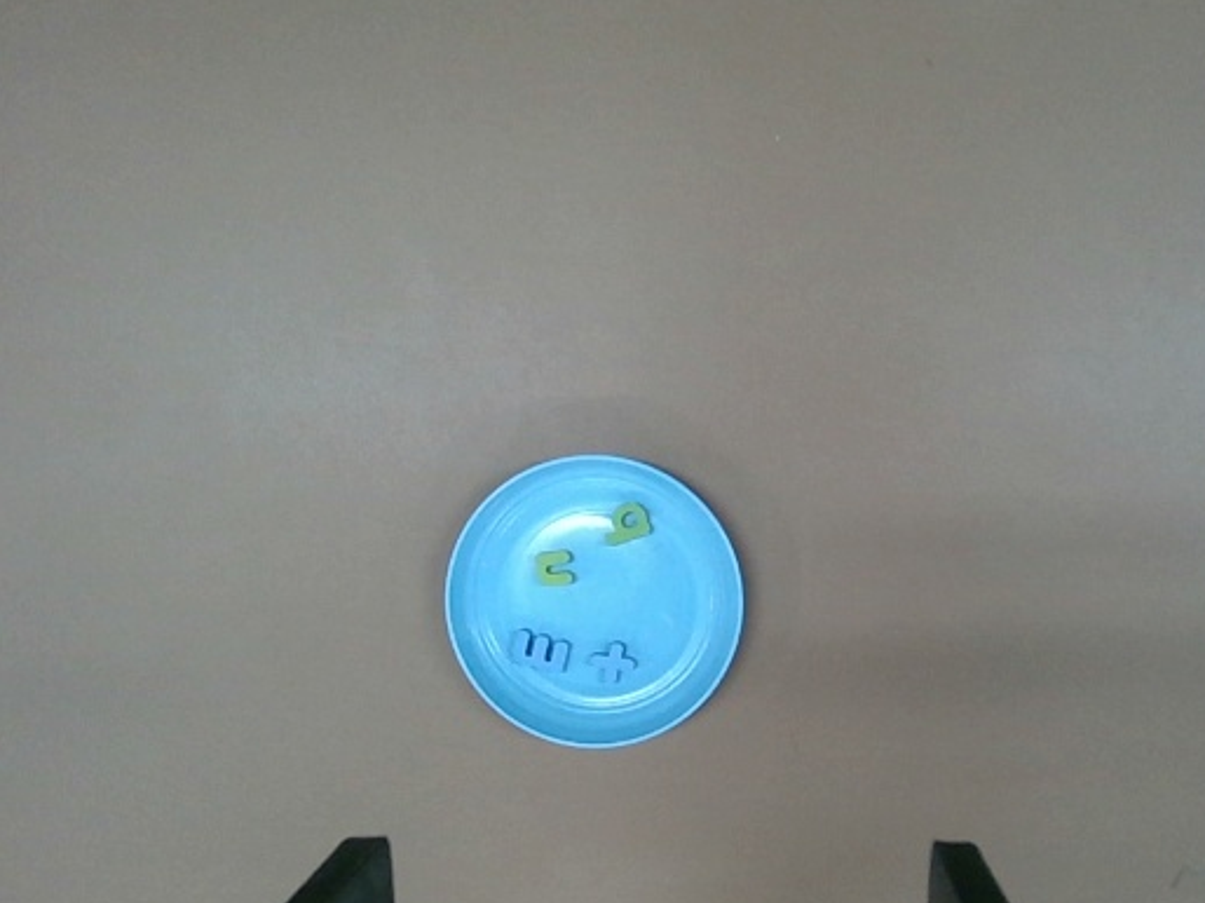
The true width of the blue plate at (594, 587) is 19.8 cm.
